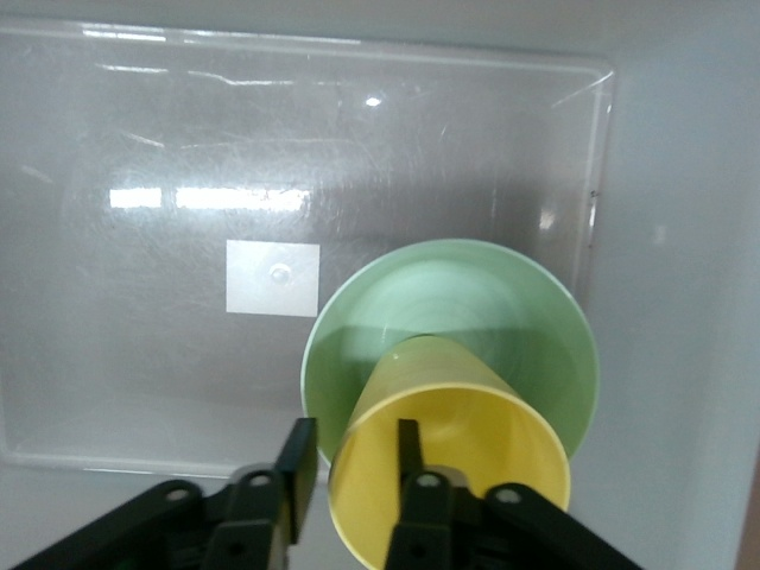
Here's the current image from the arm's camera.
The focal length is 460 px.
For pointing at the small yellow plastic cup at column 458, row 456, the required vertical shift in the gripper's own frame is down.
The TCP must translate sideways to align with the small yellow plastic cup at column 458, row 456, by 4.6 centimetres right.
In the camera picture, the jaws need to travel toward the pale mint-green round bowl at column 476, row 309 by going up.
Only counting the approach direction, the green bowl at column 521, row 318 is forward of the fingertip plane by 6.1 centimetres.
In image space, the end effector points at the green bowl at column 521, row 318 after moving up.
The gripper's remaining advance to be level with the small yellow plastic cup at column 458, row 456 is 5.1 centimetres.
